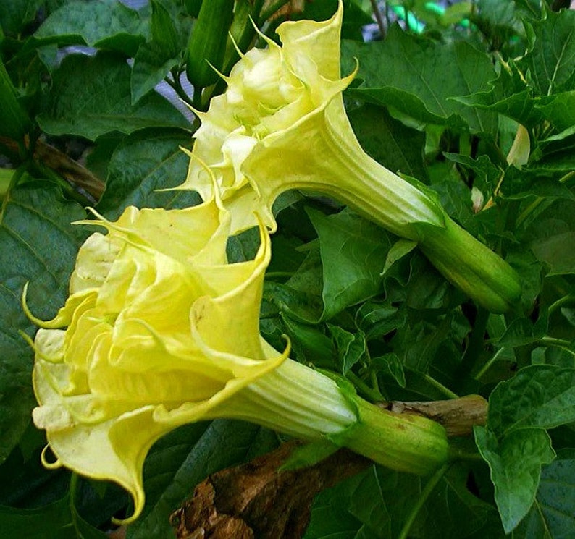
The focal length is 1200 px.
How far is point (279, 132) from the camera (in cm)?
40.6
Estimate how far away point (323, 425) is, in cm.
40.3
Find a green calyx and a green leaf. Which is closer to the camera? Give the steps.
Green calyx: at (395, 439), depth ≈ 41.8 cm
Green leaf: at (423, 78), depth ≈ 51.6 cm
Comparison: 41.8 < 51.6
Closer to the camera: green calyx
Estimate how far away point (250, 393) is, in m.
0.381
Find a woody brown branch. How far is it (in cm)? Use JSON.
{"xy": [295, 488], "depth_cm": 42.7}
